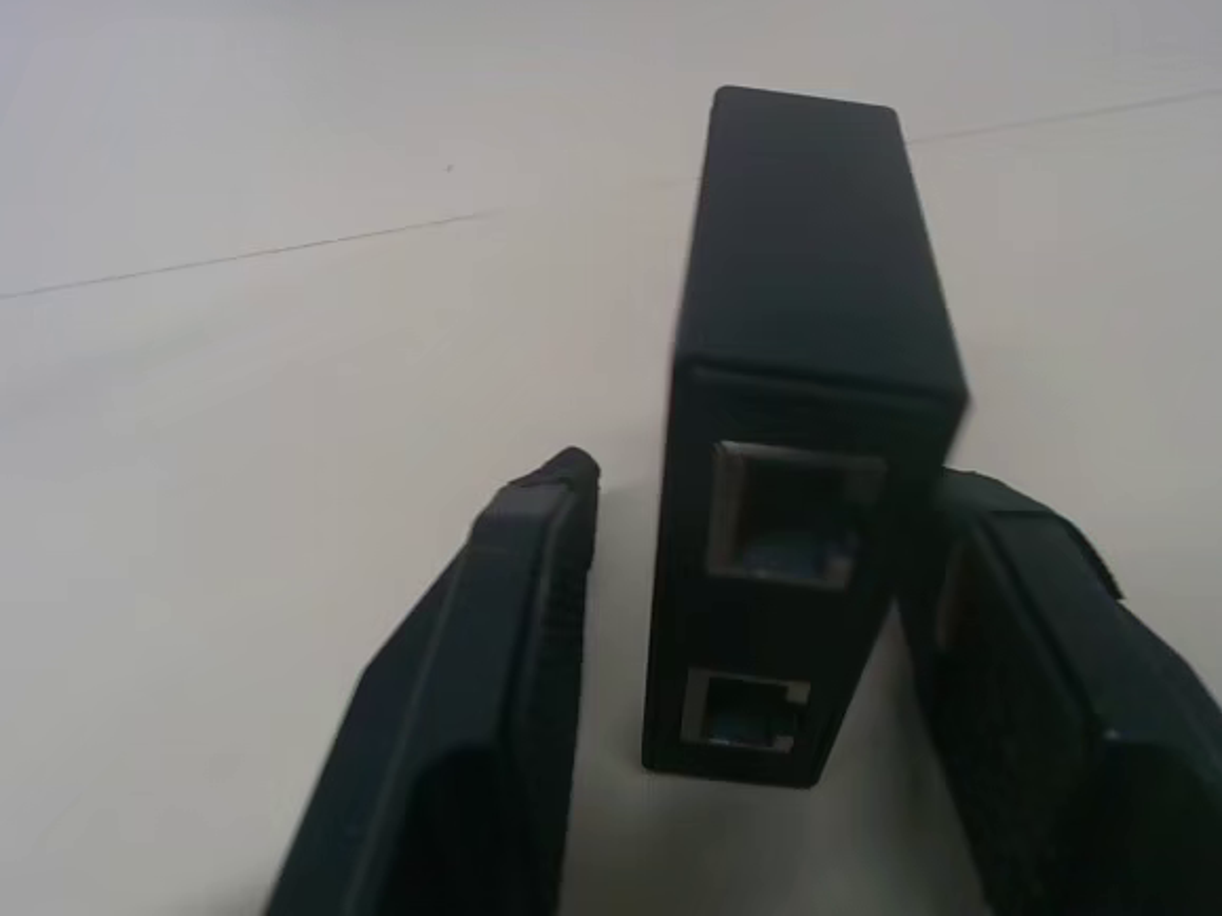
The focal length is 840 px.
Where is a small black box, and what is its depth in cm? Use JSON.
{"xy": [803, 475], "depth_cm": 6.7}
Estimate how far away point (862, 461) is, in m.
0.066
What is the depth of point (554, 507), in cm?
8.1
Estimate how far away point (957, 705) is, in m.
0.078
